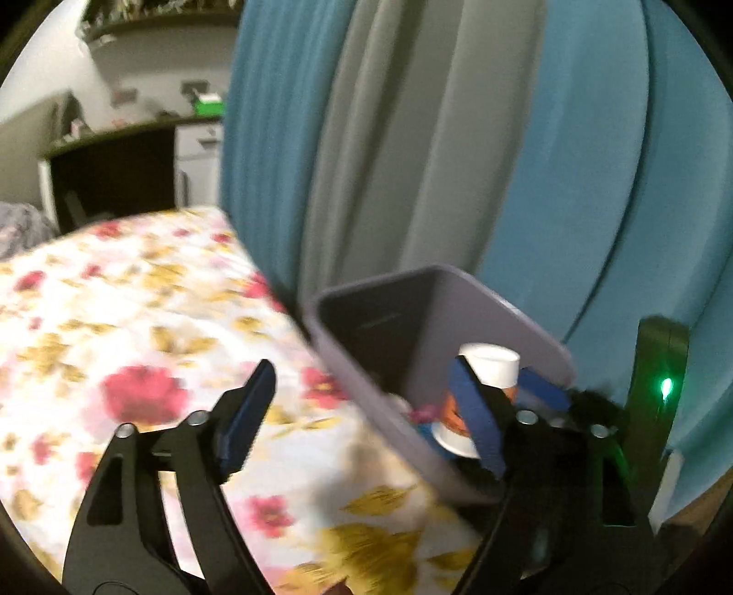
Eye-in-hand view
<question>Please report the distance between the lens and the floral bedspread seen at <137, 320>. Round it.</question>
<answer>0.22 m.</answer>
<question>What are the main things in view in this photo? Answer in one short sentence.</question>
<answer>A bed with a patterned cover, a grey bin holding a white-capped container, blue and grey curtains, a desk and two dark gripper fingers are in view.</answer>
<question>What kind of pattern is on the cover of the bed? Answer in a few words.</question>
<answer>Pink and golden flowers and leaves</answer>
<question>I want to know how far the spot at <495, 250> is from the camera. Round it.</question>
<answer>0.35 m.</answer>
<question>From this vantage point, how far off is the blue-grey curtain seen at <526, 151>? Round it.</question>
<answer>0.27 m.</answer>
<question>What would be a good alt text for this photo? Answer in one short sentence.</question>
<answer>A gripper reaches toward a white-capped container in a grey bin beside a bed in a curtained room.</answer>
